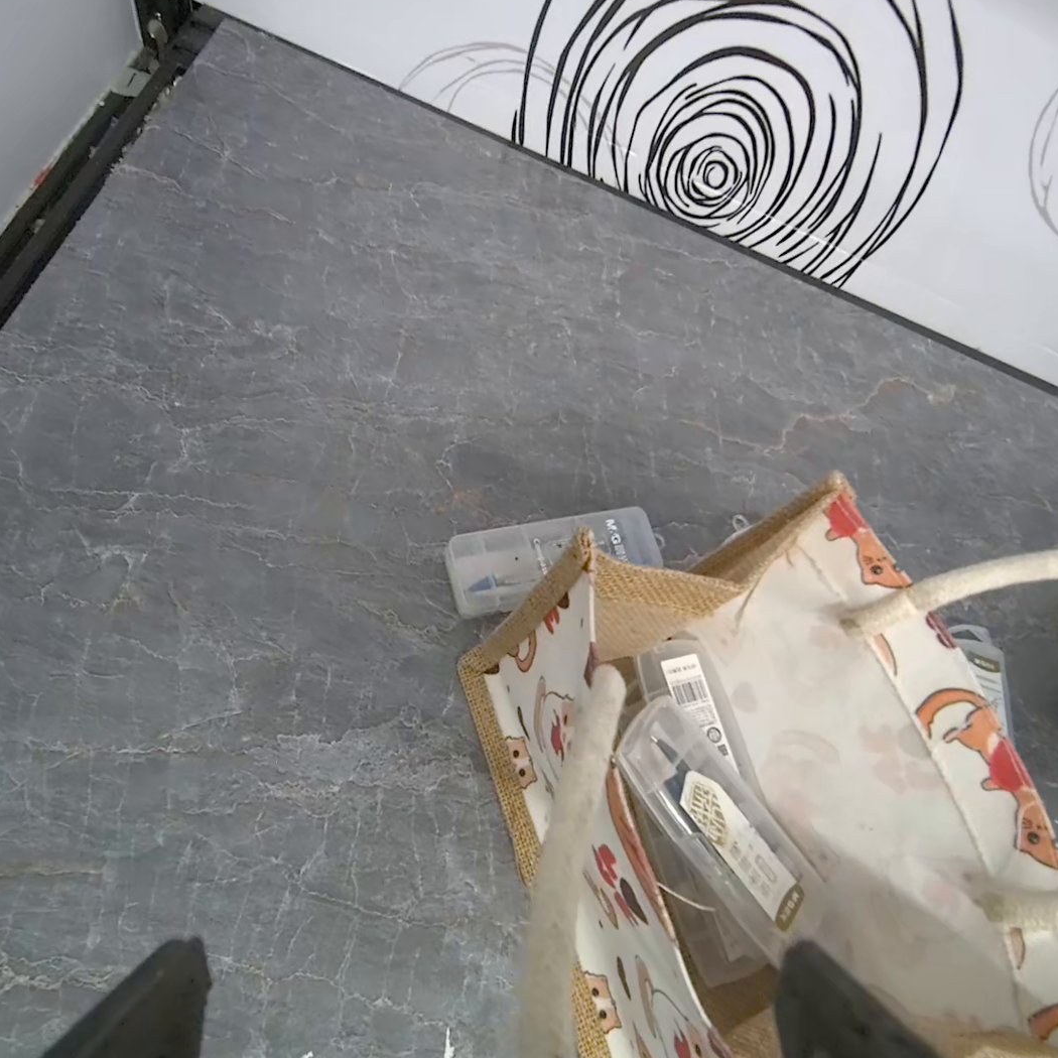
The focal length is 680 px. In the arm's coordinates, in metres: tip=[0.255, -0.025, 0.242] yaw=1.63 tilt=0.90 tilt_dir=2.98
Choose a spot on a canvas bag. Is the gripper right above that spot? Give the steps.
Canvas bag: pixel (897, 786)
Spot straight below the gripper: (355, 913)
Offset right in the image ≈ 0.215 m
Offset up in the image ≈ 0.046 m
Image right, in the arm's axes = (cos(yaw), sin(yaw)) = (cos(1.63), sin(1.63)) = (-0.059, 0.998)
Image up, in the arm's axes = (-sin(yaw), cos(yaw)) = (-0.998, -0.059)
Move = offset right × image right + offset up × image up = 0.215 × (-0.059, 0.998) + 0.046 × (-0.998, -0.059) = (-0.059, 0.212) m
Goal = tip + move = (0.255, -0.025) + (-0.059, 0.212) = (0.196, 0.187) m
Distance to move = √((-0.059)² + 0.212²) = 0.220 m
Lined up (within 0.02 m)? 0.220 ≥ 0.02, so no
